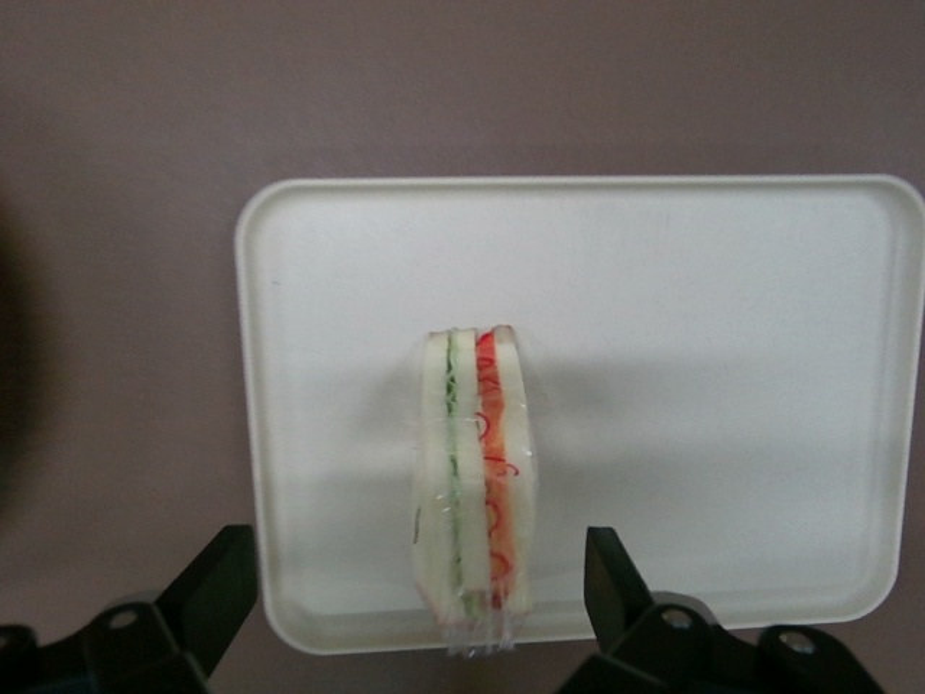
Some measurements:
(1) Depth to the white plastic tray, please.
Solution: 32.4 cm.
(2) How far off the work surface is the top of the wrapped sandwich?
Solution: 10.0 cm.
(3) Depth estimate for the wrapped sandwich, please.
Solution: 24.3 cm.
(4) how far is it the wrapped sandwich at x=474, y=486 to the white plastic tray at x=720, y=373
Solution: 17.2 cm.
